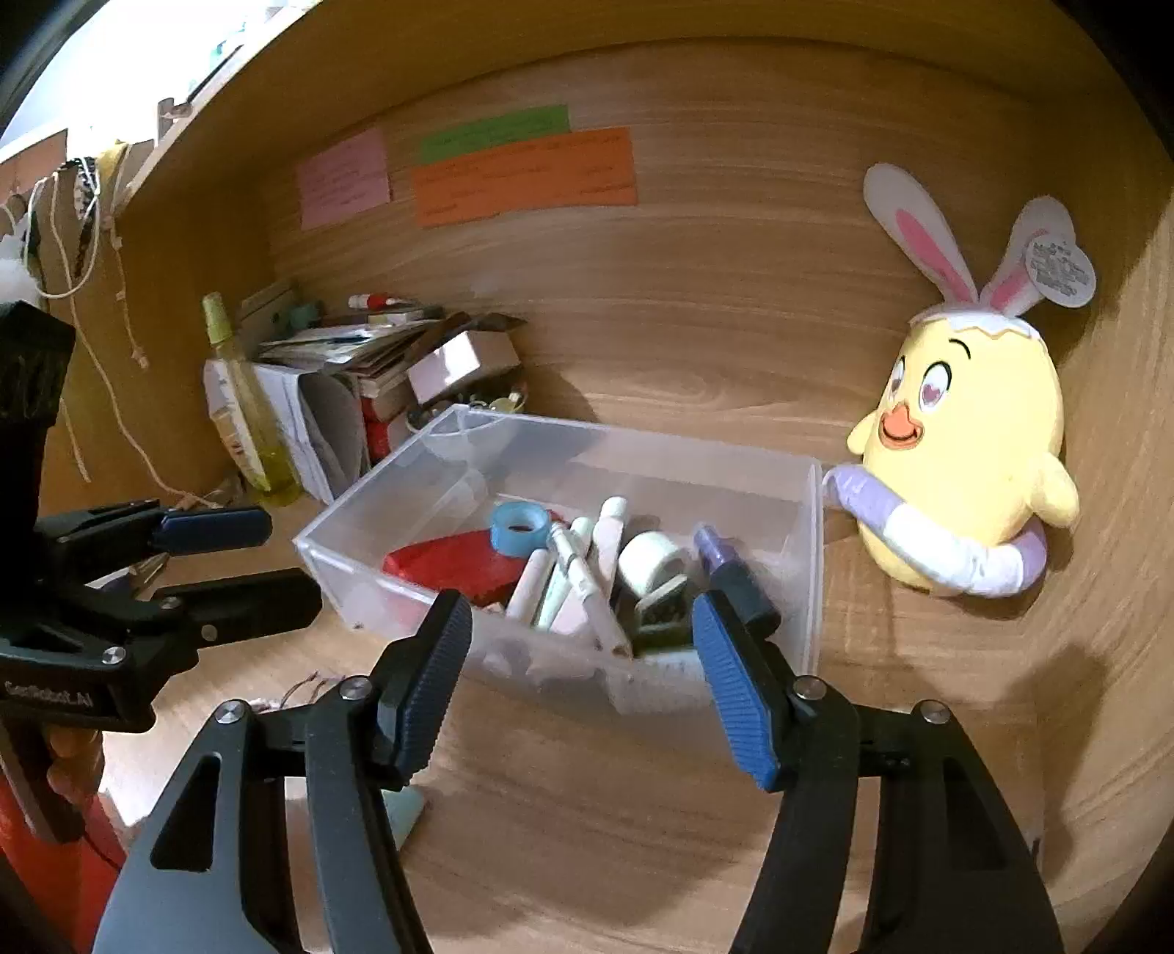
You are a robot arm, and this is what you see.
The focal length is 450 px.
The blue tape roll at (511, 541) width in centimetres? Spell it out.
four centimetres
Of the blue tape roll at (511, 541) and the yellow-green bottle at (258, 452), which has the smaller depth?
the blue tape roll
